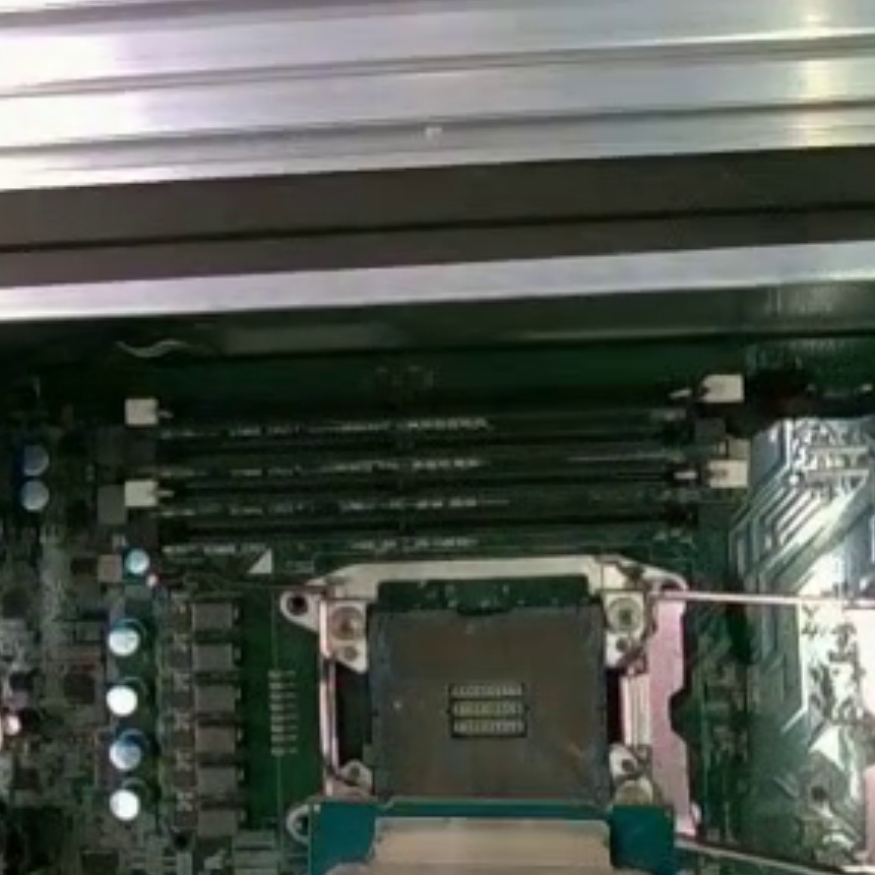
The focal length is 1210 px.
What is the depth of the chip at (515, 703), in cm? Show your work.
Physical size ≈ 5.7 cm
Endpoints: (373, 705), (605, 702)
Size in the image = √((605 − 373)² + (705 − 702)²) = 232 px
Depth = focal length × physical size ÷ size in the image = 1210 × 5.7 ÷ 232 = 29.7 cm
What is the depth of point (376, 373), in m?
0.31
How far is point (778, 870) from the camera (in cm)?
29.5
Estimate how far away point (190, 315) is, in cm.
17.1
